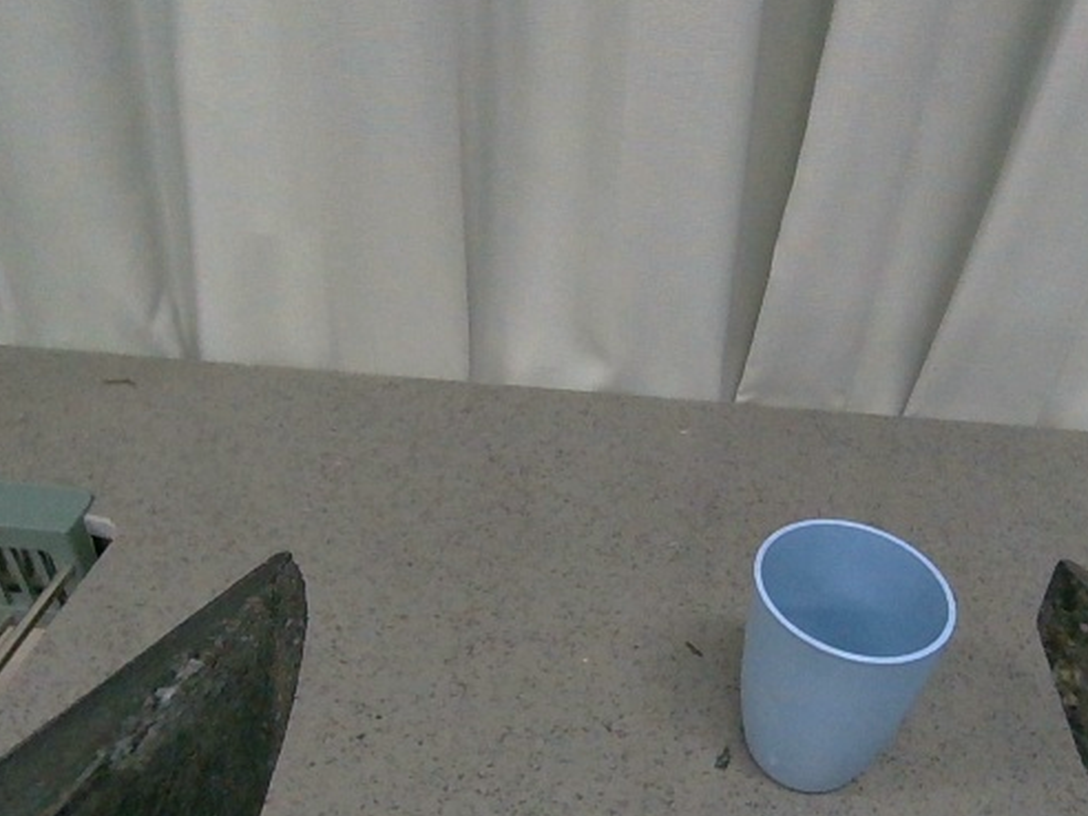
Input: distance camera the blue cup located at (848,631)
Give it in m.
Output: 0.403m.
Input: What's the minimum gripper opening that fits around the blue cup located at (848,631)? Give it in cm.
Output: 7.0cm.
